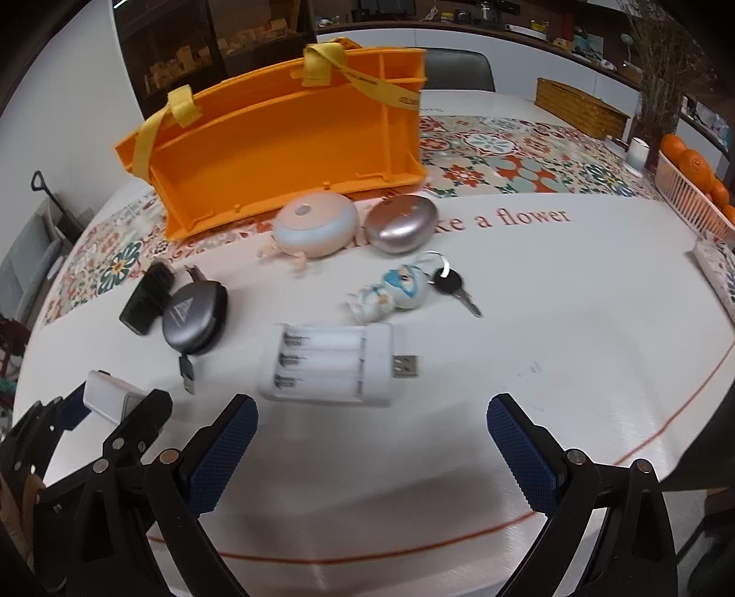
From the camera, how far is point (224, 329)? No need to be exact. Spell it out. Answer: One hundred ninety millimetres.
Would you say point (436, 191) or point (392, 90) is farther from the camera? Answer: Point (436, 191).
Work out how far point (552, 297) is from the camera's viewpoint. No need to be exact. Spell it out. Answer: One hundred eighty-one millimetres.
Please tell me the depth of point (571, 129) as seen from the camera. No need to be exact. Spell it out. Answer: Four hundred twenty-four millimetres.
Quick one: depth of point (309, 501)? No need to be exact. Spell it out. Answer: One hundred twenty-four millimetres.
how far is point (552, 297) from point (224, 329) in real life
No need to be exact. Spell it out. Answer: Two hundred forty-five millimetres.
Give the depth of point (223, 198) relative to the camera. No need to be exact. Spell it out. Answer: Two hundred thirty-nine millimetres.
